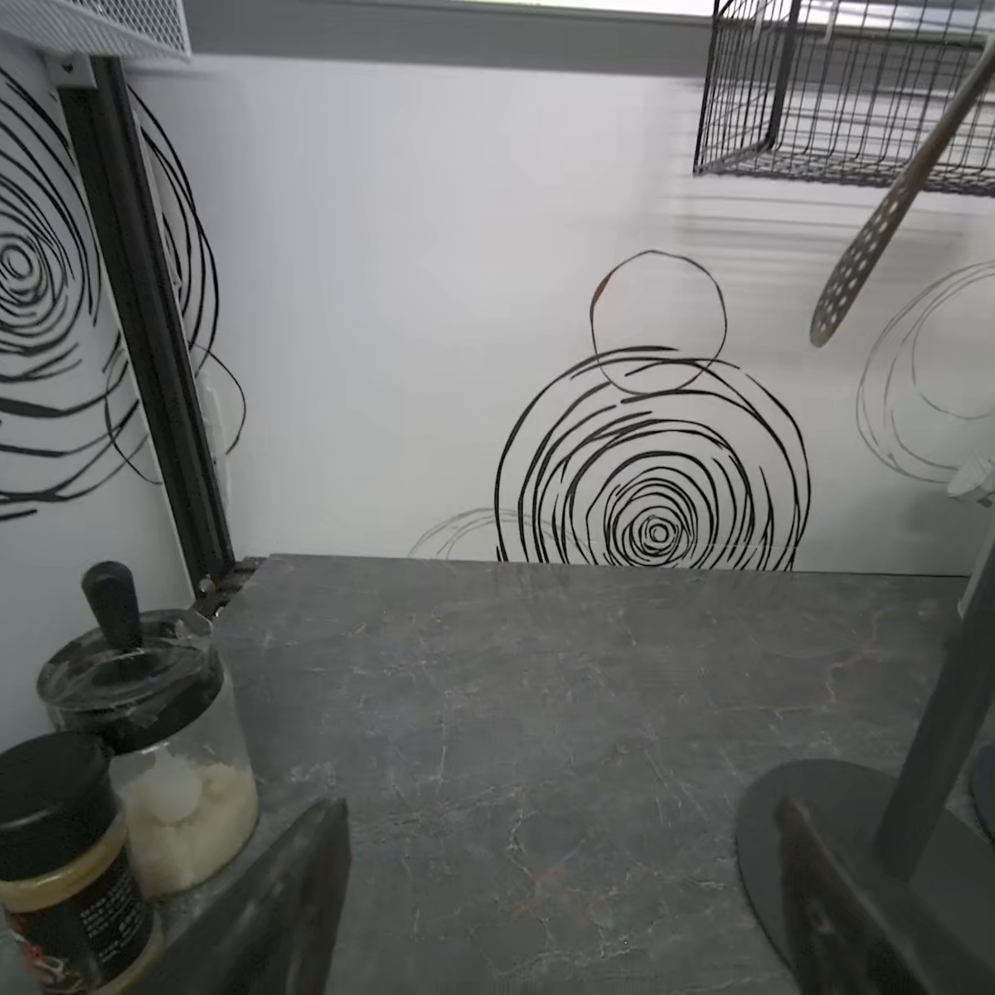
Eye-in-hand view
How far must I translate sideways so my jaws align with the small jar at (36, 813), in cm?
left by 17.2 centimeters
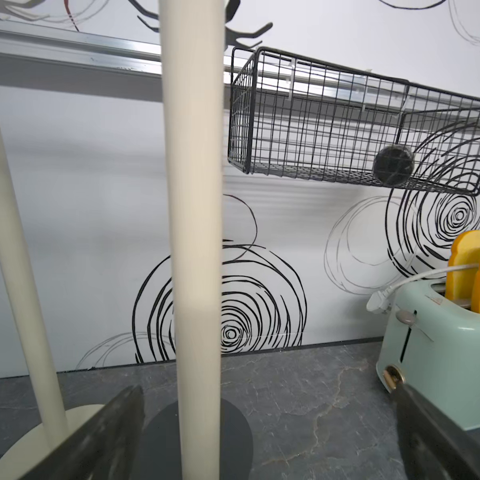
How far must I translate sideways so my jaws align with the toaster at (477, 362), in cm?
right by 25.6 centimeters
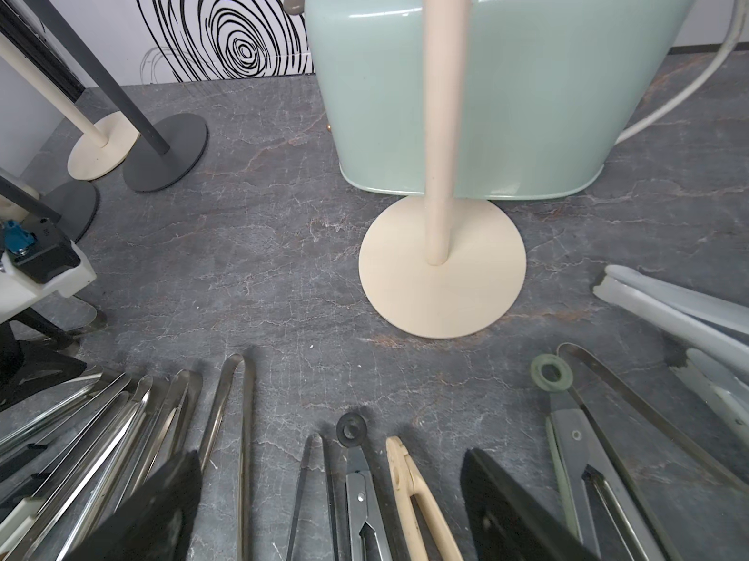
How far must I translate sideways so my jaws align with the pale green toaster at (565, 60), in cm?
right by 13.1 centimeters
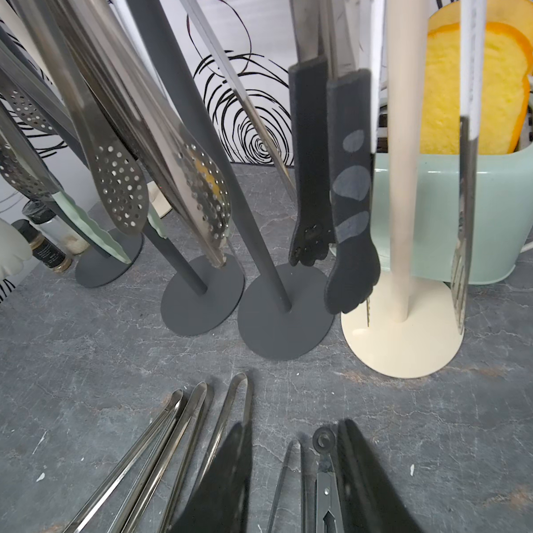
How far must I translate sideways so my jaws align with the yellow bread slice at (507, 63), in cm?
right by 16.3 centimeters
